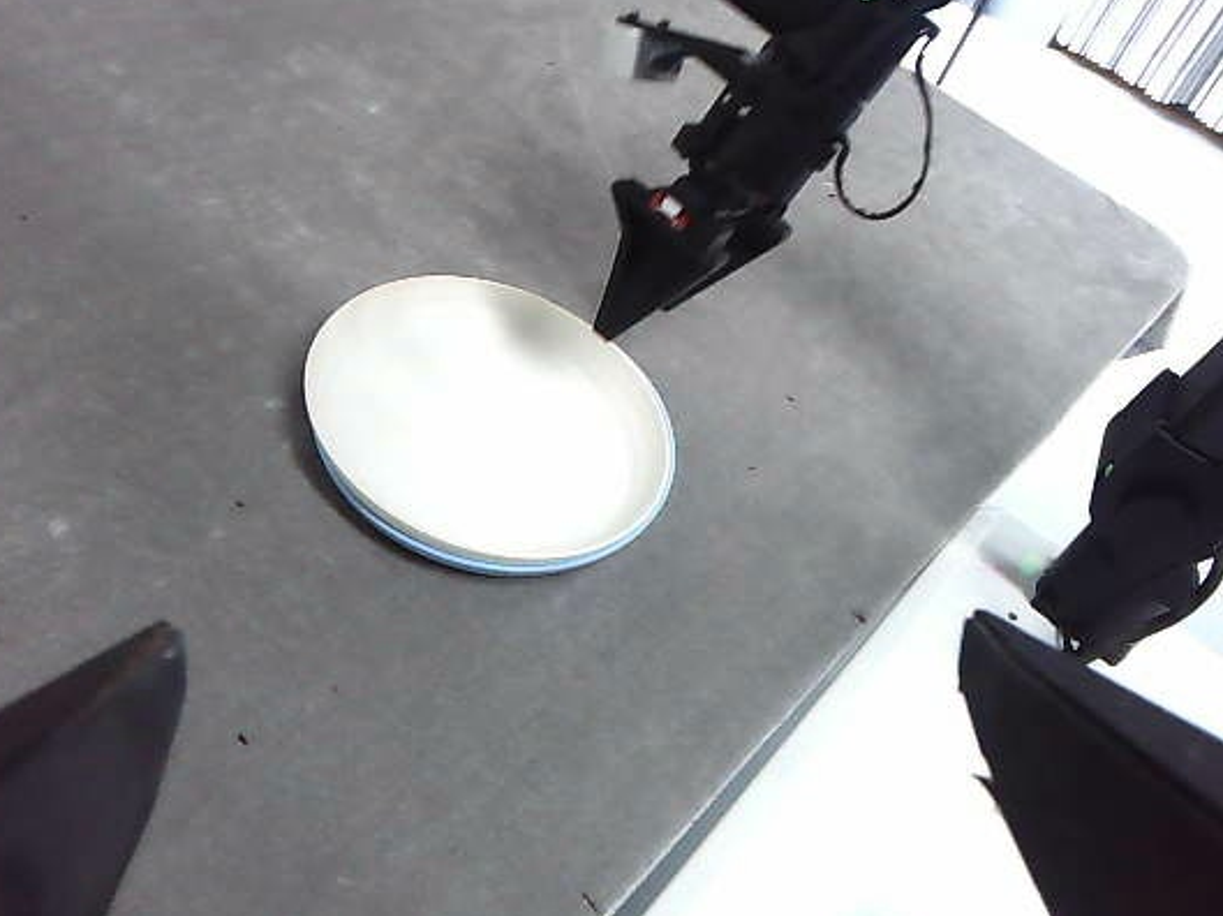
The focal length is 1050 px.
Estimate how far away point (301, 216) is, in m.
0.682
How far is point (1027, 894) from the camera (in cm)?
49.1
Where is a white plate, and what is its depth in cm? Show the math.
Position in the image: (500, 438)
Opposite edges: (316, 343), (655, 512)
Size in the image = √((655 − 316)² + (512 − 343)²) = 379 px
Actual size ≈ 20.2 cm
Depth = focal length × actual size / size in the image = 1050 × 20.2 / 379 = 56.0 cm
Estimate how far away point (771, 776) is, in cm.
49.8
